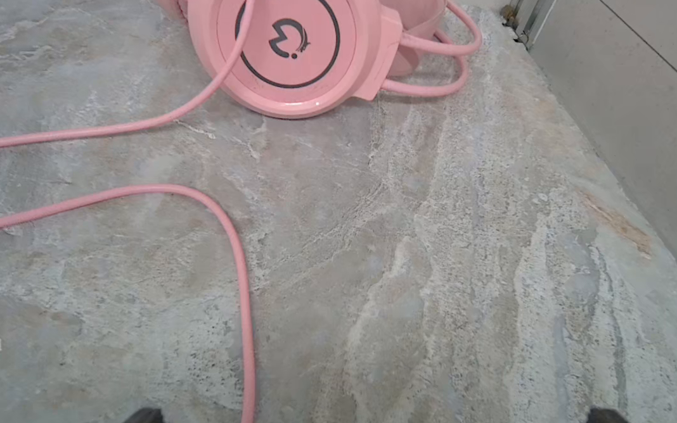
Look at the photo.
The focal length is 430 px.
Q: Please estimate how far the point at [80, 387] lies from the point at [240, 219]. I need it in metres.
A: Just about 0.087 m.
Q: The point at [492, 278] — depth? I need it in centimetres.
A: 21.7 cm or so.
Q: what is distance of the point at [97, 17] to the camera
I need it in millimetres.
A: Depth: 293 mm.
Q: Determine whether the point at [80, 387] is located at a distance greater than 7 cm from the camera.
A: Yes
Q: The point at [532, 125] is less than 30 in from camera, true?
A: Yes
